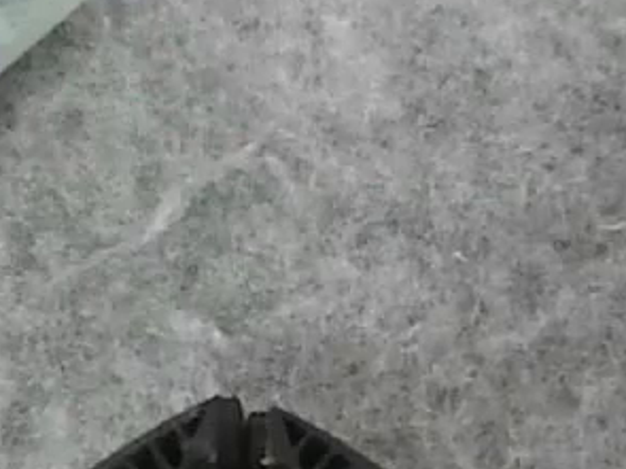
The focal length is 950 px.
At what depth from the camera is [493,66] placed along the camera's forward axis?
150 mm

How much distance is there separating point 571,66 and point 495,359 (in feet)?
0.155

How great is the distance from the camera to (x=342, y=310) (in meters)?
0.143

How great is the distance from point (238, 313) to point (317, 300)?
1.2 cm

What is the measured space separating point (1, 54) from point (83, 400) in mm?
54

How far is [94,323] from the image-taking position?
142mm

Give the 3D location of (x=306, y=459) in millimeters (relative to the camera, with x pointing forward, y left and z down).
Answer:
(119, 1, 28)

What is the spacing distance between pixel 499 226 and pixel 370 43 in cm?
3.5

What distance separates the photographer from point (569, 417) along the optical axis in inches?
5.50

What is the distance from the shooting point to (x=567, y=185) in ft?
0.479

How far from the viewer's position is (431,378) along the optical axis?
0.141 m

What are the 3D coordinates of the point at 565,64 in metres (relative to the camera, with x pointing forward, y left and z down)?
(0.150, -0.039, -0.026)

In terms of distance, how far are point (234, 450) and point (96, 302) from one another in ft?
0.112

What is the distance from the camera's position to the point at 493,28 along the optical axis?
15.1 cm

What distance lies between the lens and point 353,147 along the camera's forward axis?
5.80 inches

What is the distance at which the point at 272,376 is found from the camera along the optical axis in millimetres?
141

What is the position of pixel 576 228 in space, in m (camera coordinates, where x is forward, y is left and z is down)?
(0.145, -0.040, -0.001)

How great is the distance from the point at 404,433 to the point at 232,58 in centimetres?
6.3
